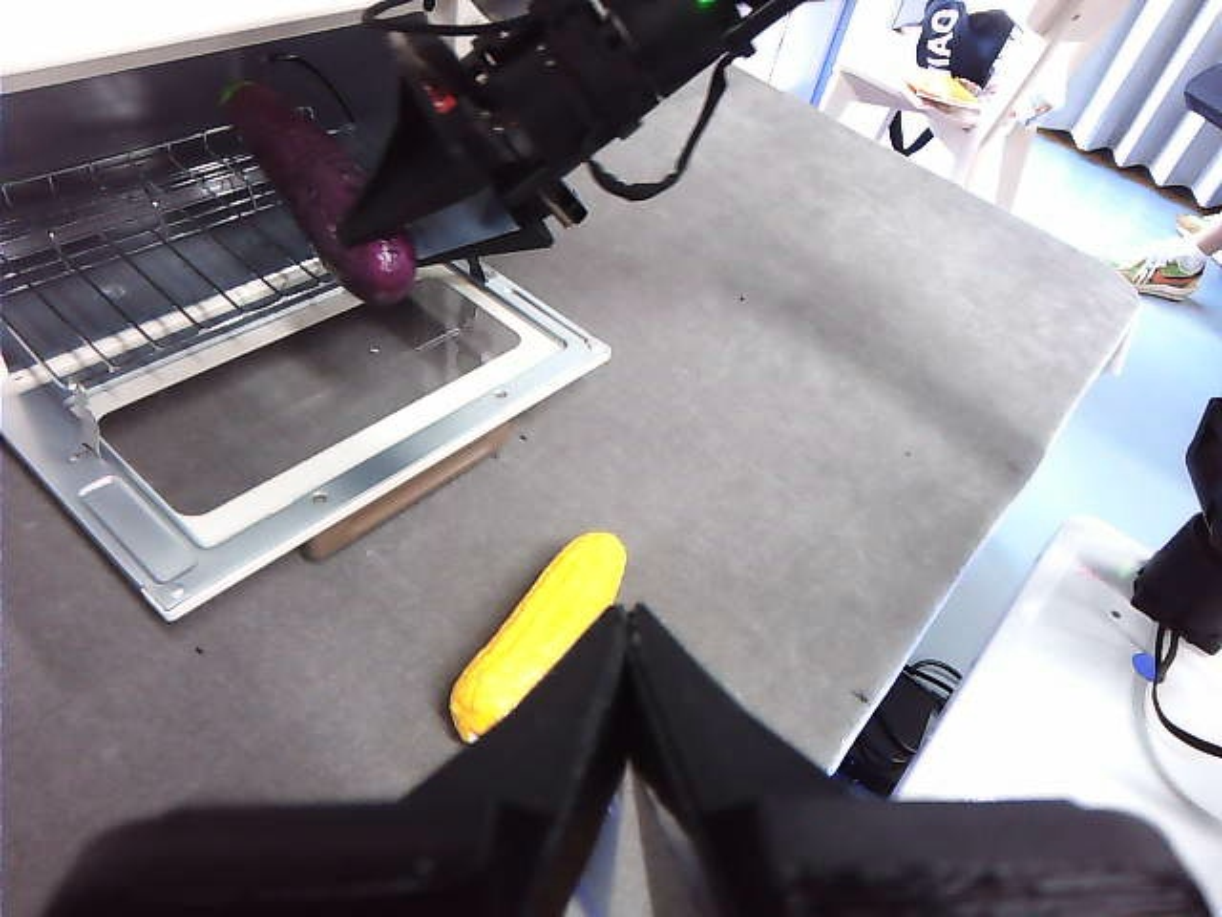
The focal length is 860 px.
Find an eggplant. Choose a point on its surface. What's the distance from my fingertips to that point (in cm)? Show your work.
Where the fingertips would meet: pixel (632, 668), depth: about 12.3 cm
Eggplant: pixel (302, 161), depth: about 43.5 cm
Forward = object depth - fingertip depth = 43.5 - 12.3 = 31.2 cm
Right of the fingertips: about -16.2 cm
Down from the fingertips: about -17.9 cm
Distance = sqrt(forward^2 + right^2 + down^2) = sqrt(31.2^2 + (-16.2)^2 + (-17.9)^2) = 39.4 cm
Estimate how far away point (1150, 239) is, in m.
2.755
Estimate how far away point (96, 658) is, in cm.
39.9
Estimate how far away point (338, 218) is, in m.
0.409
